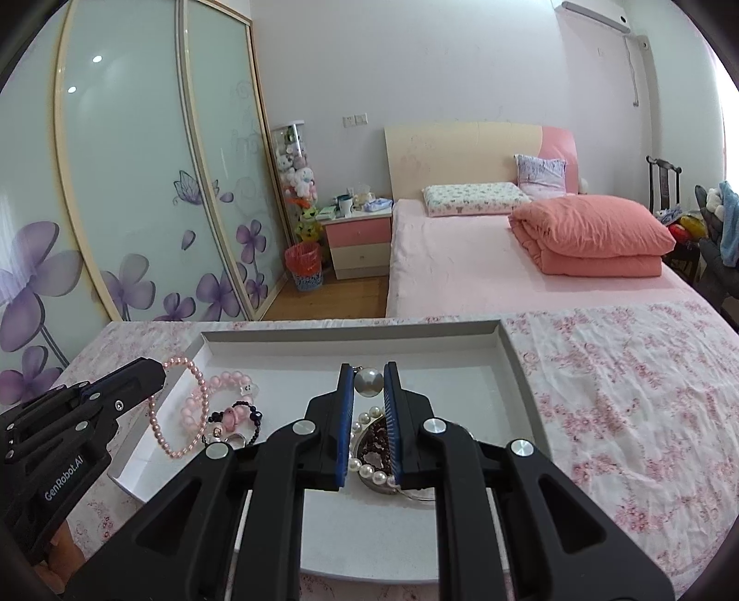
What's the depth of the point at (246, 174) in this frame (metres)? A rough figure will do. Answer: 1.63 m, roughly.
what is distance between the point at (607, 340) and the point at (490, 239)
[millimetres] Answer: roughly 1107 mm
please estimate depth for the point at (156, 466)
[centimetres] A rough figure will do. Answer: It's 17 cm away.
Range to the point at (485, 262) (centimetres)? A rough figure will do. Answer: Depth: 106 cm.
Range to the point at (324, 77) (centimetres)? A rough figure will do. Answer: 159 cm, roughly.
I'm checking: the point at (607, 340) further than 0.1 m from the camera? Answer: yes
